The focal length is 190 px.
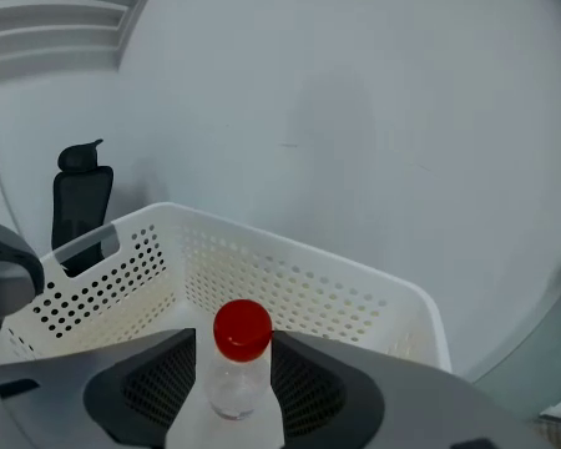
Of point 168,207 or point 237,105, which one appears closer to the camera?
point 168,207

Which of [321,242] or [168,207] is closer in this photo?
[168,207]

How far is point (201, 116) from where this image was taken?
737 millimetres

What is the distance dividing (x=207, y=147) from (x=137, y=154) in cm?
70.9

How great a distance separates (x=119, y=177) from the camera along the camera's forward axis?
3.989 ft

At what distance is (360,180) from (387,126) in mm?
179

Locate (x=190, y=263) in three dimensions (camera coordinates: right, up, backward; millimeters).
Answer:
(-145, -64, -279)

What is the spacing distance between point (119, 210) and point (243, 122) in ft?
4.997

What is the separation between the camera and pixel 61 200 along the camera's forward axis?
1.959 ft

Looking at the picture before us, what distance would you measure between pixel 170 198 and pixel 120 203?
31.71 inches

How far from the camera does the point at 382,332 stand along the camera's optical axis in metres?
0.180

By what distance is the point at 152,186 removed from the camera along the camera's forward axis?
108.6 centimetres

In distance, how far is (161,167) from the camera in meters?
0.977

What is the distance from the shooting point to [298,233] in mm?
767

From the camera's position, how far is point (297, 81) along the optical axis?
0.556 metres

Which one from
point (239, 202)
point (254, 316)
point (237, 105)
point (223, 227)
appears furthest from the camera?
point (239, 202)

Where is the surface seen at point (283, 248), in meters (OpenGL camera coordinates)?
(0.004, -0.026, -0.201)

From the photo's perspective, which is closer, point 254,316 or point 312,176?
point 254,316

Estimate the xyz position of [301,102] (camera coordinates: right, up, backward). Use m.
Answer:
(0.083, 0.398, -0.583)

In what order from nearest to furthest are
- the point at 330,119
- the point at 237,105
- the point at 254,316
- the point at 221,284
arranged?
the point at 254,316, the point at 221,284, the point at 330,119, the point at 237,105

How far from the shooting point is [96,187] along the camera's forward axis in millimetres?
622

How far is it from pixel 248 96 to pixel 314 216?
20.02 inches

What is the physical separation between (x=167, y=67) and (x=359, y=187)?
3.397 ft
